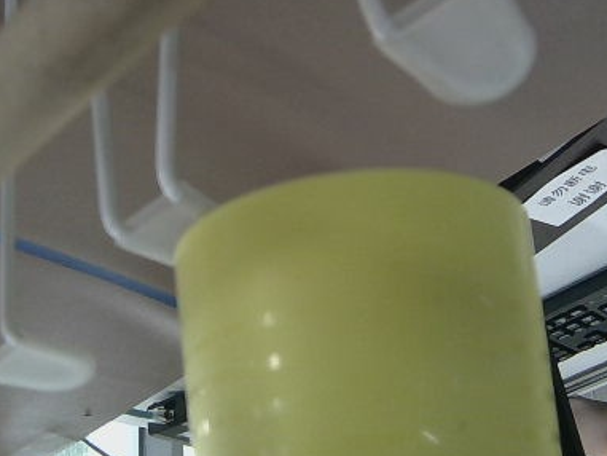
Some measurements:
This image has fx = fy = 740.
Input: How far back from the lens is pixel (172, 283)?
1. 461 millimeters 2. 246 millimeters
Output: 1
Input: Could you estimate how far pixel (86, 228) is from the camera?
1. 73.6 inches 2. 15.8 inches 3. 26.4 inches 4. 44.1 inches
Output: 2
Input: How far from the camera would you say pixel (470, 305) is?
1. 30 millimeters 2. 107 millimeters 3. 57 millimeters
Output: 2
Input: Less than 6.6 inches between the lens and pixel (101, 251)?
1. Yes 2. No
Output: 2
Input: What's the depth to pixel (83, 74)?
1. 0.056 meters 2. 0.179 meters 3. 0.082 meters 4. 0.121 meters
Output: 3
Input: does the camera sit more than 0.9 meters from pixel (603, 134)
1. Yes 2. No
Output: 2
